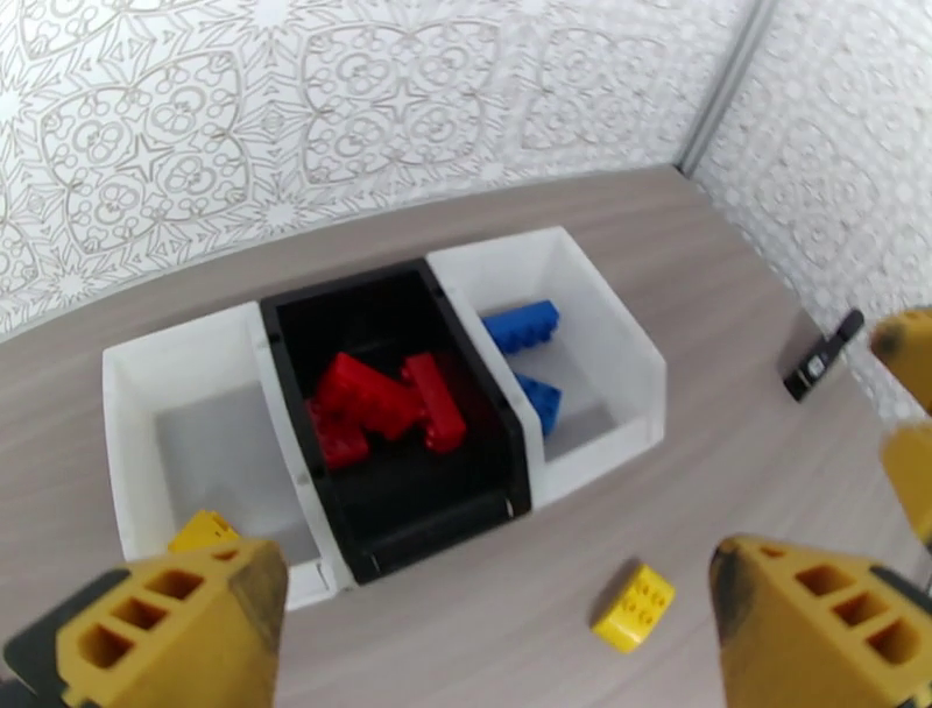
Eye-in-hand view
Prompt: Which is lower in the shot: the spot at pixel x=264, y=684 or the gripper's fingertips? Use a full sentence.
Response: In the shot, the spot at pixel x=264, y=684 appears lower than the gripper's fingertips.

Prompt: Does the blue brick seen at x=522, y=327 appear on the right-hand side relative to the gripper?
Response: Yes

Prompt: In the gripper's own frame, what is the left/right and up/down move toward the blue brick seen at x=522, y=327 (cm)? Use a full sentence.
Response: It's 2.4 cm to the right and 8.0 cm down in the gripper's frame.

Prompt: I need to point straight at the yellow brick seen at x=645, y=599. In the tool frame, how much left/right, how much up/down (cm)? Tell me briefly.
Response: Go 10.3 cm to the right and 20.1 cm down.

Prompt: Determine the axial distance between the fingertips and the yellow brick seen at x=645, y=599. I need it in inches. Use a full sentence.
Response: The remaining forward travel before the fingers are even with the yellow brick seen at x=645, y=599 is 4.3 in.

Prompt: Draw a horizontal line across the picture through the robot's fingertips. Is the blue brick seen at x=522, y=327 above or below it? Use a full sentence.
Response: In the picture, the blue brick seen at x=522, y=327 is above the robot's fingertips.

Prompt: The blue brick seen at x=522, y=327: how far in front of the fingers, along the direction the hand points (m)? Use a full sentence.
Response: Counting only the direction the gripper points, the blue brick seen at x=522, y=327 is ahead of the jaw tips by 0.277 m.

